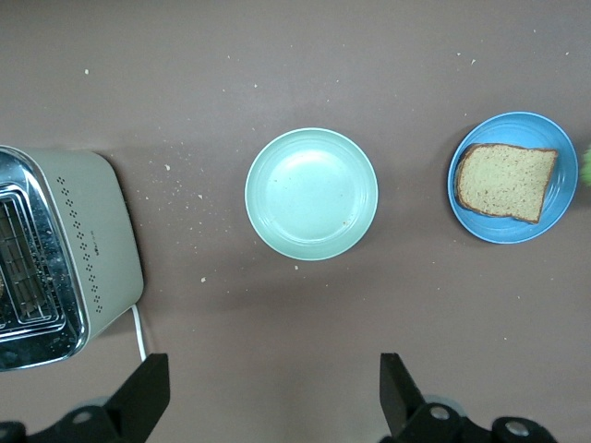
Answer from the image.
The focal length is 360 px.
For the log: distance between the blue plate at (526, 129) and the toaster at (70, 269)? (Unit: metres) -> 0.644 metres
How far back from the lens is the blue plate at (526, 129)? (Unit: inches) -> 21.2 inches
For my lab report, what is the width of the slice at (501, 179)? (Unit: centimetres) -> 13.6 centimetres
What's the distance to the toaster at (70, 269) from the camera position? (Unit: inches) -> 15.3 inches
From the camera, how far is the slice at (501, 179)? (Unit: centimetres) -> 53.3 centimetres
